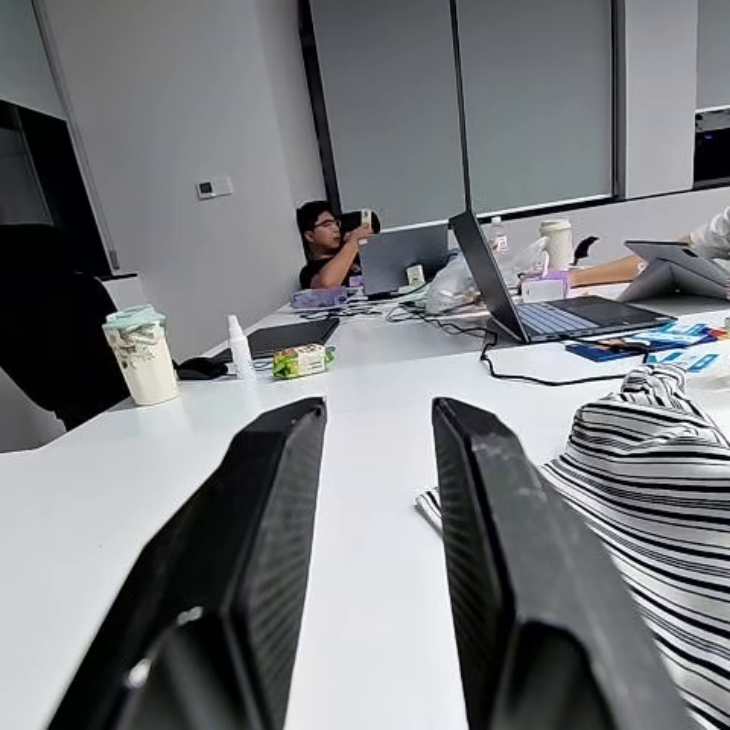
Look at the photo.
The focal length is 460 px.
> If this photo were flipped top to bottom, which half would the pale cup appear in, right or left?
left
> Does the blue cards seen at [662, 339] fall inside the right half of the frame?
yes
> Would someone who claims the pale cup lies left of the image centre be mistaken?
no
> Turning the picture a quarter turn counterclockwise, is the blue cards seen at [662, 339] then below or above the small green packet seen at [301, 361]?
above
